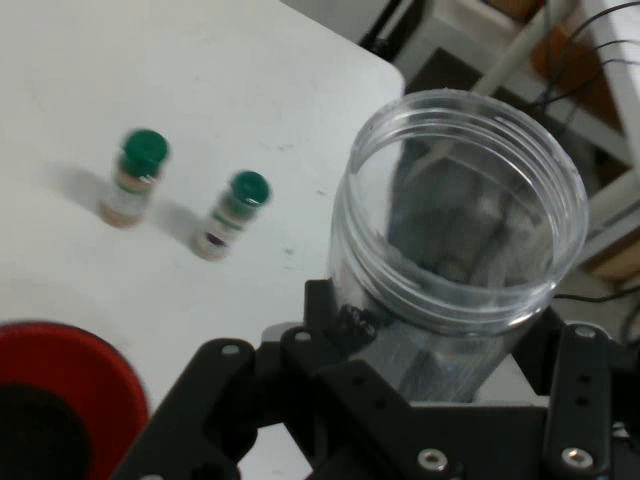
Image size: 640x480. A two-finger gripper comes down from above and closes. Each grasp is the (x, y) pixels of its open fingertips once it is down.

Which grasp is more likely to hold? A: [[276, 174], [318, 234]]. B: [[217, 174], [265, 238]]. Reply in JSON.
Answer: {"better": "B", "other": "misses"}

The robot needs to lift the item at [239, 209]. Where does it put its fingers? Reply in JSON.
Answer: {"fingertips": [[210, 189], [266, 224]]}

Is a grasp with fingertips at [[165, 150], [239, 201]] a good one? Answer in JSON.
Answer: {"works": false, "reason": "slips"}

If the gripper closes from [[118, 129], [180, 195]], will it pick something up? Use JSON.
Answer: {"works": true}

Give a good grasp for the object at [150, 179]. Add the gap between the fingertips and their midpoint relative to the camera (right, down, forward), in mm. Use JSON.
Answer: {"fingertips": [[103, 155], [172, 180]], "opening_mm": 58, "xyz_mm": [-152, -60, 508]}

